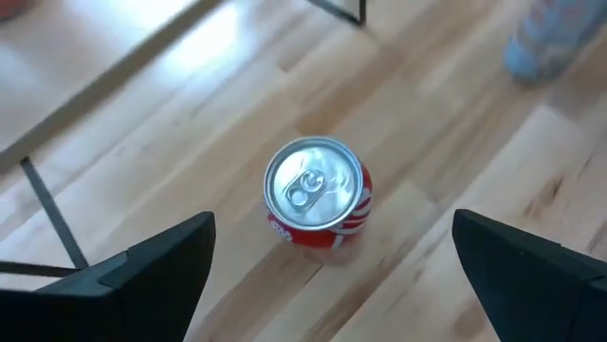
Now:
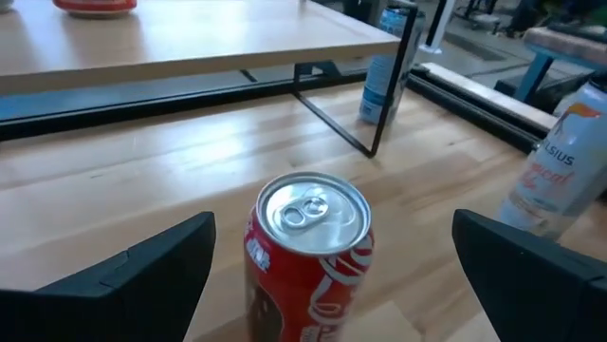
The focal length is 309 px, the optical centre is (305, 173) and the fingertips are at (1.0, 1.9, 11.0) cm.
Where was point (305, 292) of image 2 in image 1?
[326, 248]
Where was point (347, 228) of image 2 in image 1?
[345, 190]
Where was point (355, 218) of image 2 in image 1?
[349, 177]
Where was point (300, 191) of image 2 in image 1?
[296, 164]
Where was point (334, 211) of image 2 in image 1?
[330, 178]
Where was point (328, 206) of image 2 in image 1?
[324, 175]
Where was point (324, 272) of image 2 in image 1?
[335, 234]
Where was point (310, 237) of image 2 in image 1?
[316, 210]
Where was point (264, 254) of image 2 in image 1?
[285, 231]
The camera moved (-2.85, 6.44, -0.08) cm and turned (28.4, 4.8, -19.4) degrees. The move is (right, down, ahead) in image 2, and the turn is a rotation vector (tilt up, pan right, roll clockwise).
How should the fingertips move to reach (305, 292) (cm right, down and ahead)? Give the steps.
Same point in image 1: (326, 248)
Lens distortion: small
Without the rotation = (326, 248) rotated by (-28.4, -4.8, 19.4) degrees = (237, 447)
Disparity in y = 447 - 292 = 155 px
Pixels from centre = 447 - 173 = 274 px
Depth = (focal length * move down - pixels from centre * move ahead) / disparity = (309 * 6.44 - 274 * (-0.08)) / 155 = (1989.96 - (-21.92)) / 155 = 2011.88 / 155 = 13.0 cm
Right of the camera = (x - centre x) * depth / focal length = (305 - 305) * 13.0 / 309 = 0.0 cm
Down from the camera = (y - centre y) * depth / focal length = (292 - 173) * 13.0 / 309 = 5.0 cm
Offset = (right, down, depth) - fingertips = (0.0, 5.0, 13.0) - (1.0, 1.9, 11.0) = (-1.0, 3.1, 2.0) cm
Between the fingers? no
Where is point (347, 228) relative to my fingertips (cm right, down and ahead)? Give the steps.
Same point in image 1: (345, 190)
Lens distortion: small
Without the rotation = (345, 190) rotated by (-28.4, -4.8, 19.4) degrees = (285, 370)
Disparity in y = 370 - 228 = 142 px
Pixels from centre = 370 - 173 = 197 px
Depth = (focal length * move down - pixels from centre * move ahead) / disparity = (309 * 6.44 - 197 * (-0.08)) / 142 = (1989.96 - (-15.76)) / 142 = 2005.72 / 142 = 14.1 cm
Right of the camera = (x - centre x) * depth / focal length = (347 - 305) * 14.1 / 309 = 1.9 cm
Down from the camera = (y - centre y) * depth / focal length = (228 - 173) * 14.1 / 309 = 2.5 cm
Offset = (right, down, depth) - fingertips = (1.9, 2.5, 14.1) - (1.0, 1.9, 11.0) = (0.9, 0.6, 3.1) cm
Between the fingers? no
